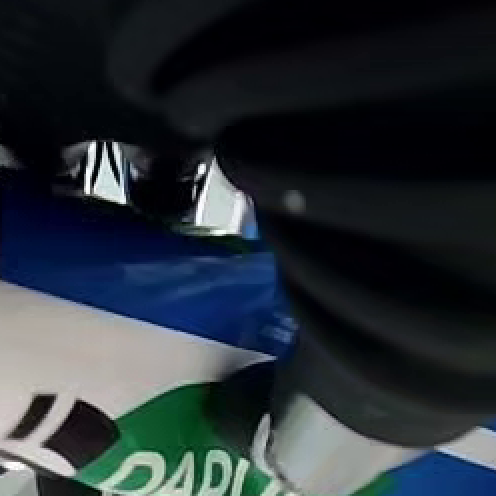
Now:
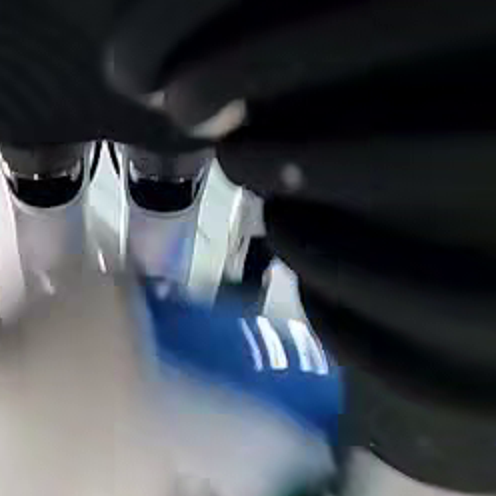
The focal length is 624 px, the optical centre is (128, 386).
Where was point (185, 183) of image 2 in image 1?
on the gripper
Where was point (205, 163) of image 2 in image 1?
on the gripper
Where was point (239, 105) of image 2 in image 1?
on the gripper
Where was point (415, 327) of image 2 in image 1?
on the gripper
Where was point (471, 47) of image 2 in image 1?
on the gripper
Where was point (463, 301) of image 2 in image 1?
on the gripper
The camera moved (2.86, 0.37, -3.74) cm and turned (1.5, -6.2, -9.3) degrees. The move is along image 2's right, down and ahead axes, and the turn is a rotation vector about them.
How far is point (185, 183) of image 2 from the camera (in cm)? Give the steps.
Same point in image 1: it moves with the camera, so can't triangulate
Depth by eye ≈ 12.9 cm
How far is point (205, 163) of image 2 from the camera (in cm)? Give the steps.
Same point in image 1: it moves with the camera, so can't triangulate
Depth by eye ≈ 12.6 cm
